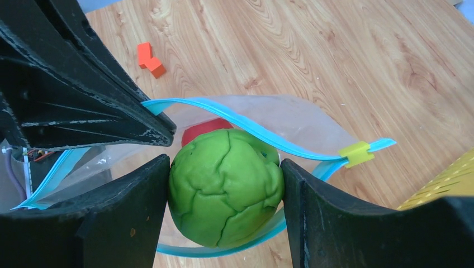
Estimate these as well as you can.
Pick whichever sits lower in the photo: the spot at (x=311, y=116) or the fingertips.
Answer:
the fingertips
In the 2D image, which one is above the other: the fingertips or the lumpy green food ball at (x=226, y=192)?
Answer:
the fingertips
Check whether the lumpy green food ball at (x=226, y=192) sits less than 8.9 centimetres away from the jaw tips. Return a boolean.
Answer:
true
